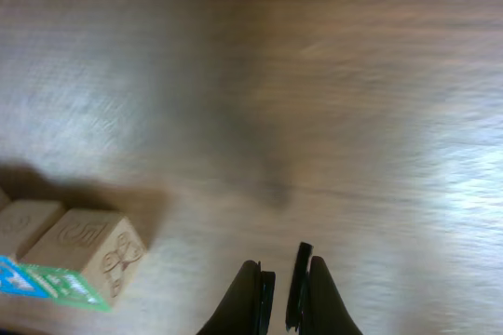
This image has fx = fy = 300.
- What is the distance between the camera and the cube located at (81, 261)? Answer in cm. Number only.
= 11.6
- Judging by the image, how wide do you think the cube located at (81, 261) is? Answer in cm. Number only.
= 4.5
